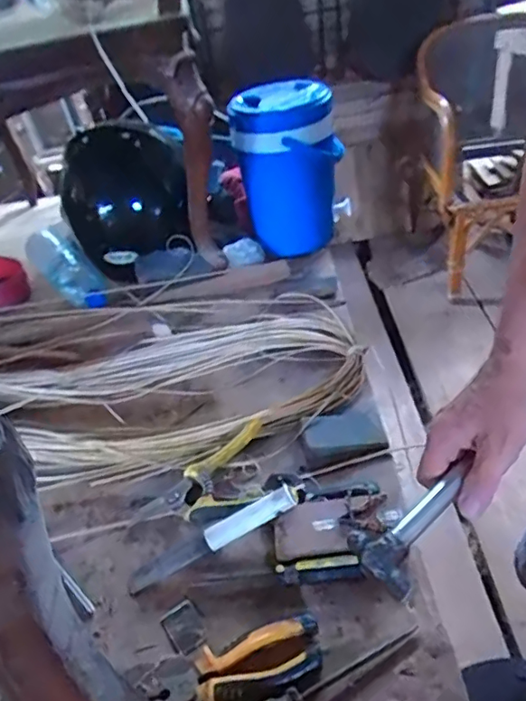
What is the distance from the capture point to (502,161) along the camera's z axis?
2.17 m

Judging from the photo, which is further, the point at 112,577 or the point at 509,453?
the point at 112,577

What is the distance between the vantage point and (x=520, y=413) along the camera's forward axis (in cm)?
44.0

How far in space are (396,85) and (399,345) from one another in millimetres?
978

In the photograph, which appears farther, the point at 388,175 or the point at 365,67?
the point at 388,175

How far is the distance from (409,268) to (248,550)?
61.39 inches

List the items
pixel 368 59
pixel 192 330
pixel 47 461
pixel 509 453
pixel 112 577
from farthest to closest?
pixel 368 59
pixel 192 330
pixel 47 461
pixel 112 577
pixel 509 453

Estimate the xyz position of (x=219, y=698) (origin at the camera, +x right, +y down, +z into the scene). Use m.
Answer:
(-0.035, 0.282, 0.444)

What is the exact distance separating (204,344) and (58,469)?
25.6 centimetres

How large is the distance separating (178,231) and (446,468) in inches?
24.20

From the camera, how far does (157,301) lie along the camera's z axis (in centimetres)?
86.8

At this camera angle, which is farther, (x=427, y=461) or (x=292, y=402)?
(x=292, y=402)

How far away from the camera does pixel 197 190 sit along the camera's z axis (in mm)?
836

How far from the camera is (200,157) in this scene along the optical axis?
80.9cm

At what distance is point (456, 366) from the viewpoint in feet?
5.26

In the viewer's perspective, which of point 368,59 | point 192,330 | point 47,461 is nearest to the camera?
point 47,461

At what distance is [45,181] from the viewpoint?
233.2cm

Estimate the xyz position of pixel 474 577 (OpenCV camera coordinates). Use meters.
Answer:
(0.458, 0.491, 1.184)

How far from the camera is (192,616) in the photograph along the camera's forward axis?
51.1cm

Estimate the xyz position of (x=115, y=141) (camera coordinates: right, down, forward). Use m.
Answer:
(-0.225, -0.318, 0.833)

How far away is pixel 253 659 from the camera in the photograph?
47.0 centimetres

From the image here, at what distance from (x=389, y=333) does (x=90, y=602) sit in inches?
55.54

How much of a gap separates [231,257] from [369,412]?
1.252 ft
